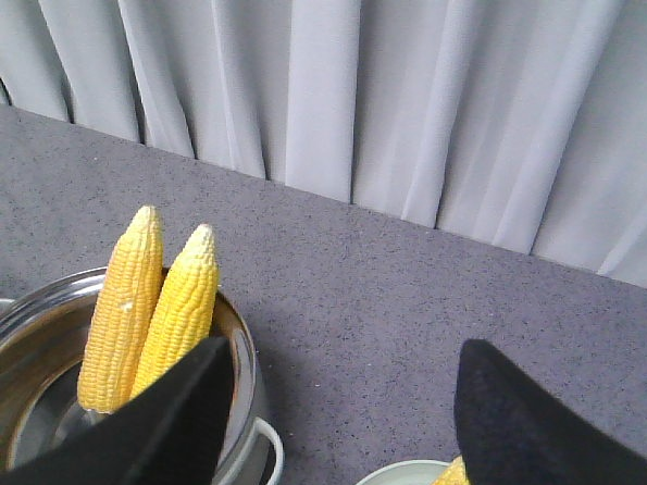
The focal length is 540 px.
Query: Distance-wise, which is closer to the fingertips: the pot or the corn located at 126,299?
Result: The corn
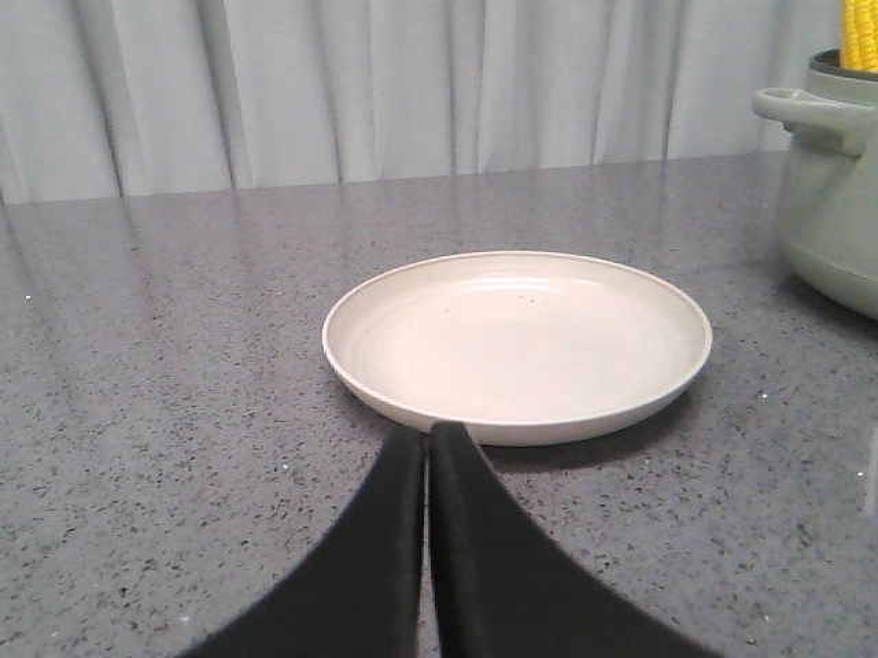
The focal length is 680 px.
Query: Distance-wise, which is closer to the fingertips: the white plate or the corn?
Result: The white plate
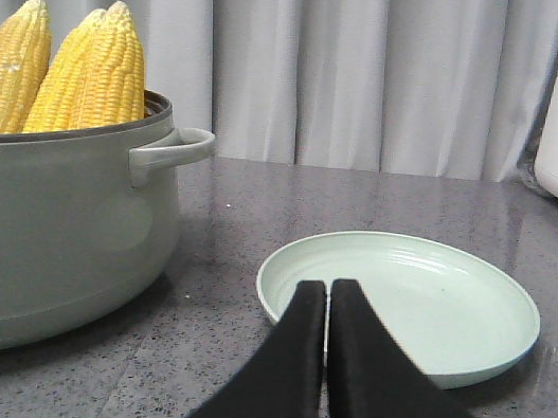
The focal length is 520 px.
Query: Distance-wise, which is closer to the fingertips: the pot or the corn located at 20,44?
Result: The pot
